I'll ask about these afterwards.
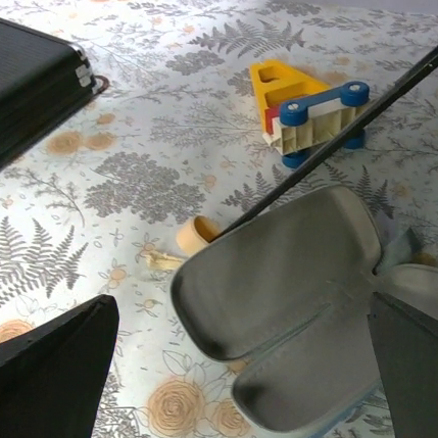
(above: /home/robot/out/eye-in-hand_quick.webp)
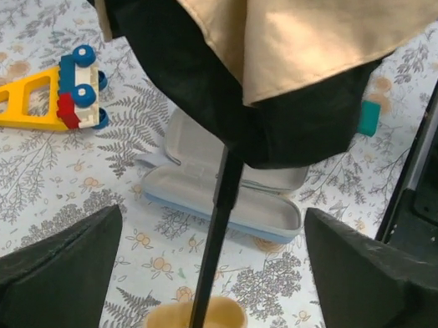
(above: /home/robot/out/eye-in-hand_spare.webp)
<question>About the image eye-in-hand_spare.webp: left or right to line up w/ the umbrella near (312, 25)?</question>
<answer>Right</answer>
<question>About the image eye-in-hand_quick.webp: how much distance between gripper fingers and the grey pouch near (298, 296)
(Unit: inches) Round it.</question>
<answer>8 in</answer>
